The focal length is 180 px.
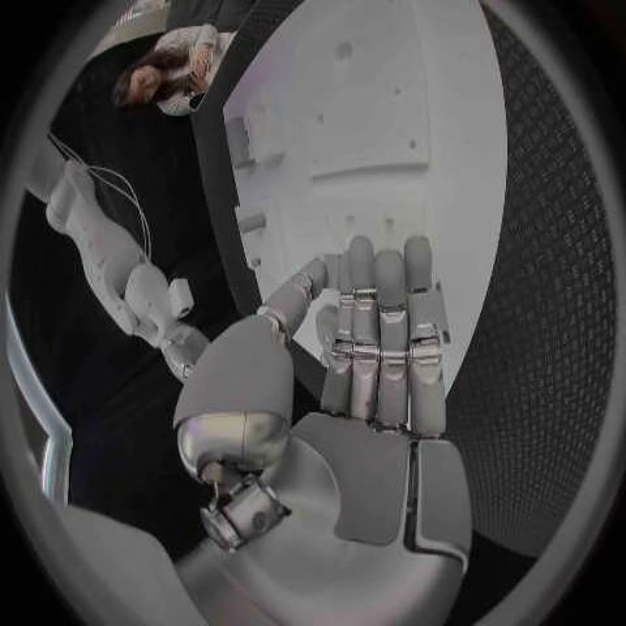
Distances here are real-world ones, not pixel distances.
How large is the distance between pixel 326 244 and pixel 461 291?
126mm

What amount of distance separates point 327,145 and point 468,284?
141 millimetres

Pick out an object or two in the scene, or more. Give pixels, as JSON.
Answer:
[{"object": "board", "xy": [391, 104]}]

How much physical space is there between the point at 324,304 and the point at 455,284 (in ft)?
0.490

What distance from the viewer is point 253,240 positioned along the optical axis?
0.277m

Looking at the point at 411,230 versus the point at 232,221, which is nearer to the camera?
the point at 411,230

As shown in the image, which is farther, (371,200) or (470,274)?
(371,200)

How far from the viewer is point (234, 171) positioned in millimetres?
261

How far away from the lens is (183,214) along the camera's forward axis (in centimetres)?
57.8

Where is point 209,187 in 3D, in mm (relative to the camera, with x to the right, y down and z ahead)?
(-295, -281, 392)

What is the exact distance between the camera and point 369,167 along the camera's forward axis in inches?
4.38

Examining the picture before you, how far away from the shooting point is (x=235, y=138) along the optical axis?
0.592ft

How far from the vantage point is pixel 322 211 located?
0.165 m

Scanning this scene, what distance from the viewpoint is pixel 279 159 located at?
177 millimetres

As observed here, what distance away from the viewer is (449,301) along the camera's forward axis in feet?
0.375

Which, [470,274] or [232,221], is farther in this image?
[232,221]

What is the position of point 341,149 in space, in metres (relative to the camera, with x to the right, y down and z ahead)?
(0.020, -0.106, 0.119)
